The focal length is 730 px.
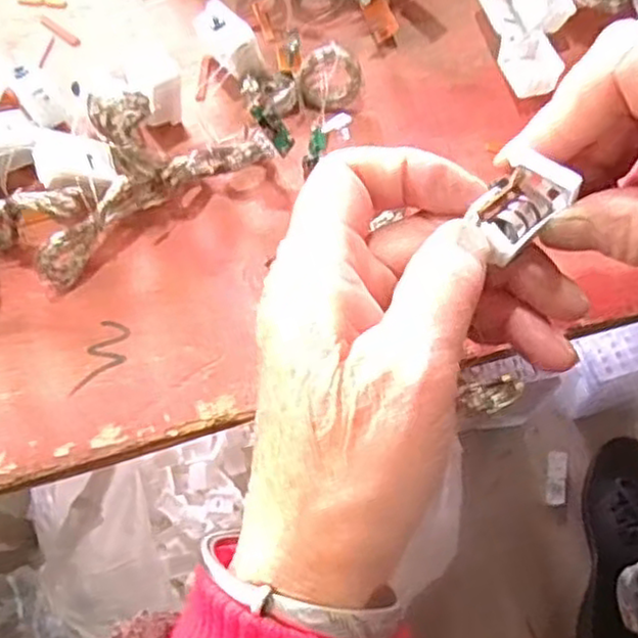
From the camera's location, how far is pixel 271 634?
0.545ft

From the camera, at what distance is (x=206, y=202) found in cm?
29.4

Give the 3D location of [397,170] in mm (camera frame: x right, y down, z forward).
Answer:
(22, -41, 209)

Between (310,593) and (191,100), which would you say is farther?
(191,100)

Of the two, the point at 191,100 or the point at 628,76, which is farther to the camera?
the point at 191,100

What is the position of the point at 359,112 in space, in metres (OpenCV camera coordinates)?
(0.017, -0.084, 0.308)

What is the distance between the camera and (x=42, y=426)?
25.8cm

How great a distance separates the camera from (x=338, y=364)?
0.566 ft

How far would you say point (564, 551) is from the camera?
2.417 ft

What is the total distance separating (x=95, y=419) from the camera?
0.257 metres

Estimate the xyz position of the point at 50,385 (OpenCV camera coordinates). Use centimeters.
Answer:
(-9.6, 2.4, 26.3)

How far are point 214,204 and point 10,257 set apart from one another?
3.13 inches

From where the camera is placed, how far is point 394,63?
32.0 cm

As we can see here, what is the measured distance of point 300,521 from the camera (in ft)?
0.555

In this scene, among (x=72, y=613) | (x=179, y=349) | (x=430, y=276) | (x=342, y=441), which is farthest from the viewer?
(x=72, y=613)

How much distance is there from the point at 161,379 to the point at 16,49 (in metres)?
0.167

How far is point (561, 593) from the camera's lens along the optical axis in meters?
0.721

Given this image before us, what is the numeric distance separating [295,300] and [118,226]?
13.1cm

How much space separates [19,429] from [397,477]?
0.152 metres

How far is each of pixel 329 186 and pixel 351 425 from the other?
7.1 cm

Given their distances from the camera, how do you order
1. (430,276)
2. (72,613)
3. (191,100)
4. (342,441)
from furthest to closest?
1. (72,613)
2. (191,100)
3. (430,276)
4. (342,441)

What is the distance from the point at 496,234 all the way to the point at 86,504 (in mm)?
360

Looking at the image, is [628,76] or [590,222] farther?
[590,222]
